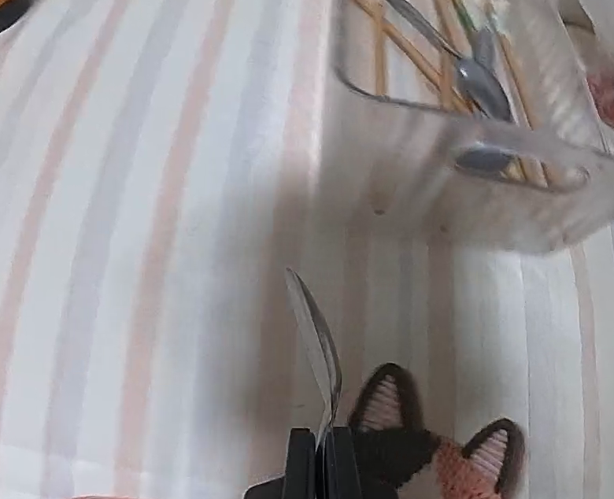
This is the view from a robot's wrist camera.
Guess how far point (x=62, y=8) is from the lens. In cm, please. approx. 31.4 cm
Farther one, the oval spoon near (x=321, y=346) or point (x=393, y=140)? point (x=393, y=140)
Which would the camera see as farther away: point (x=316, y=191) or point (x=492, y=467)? point (x=316, y=191)
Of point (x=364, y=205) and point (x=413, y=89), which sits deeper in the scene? point (x=413, y=89)
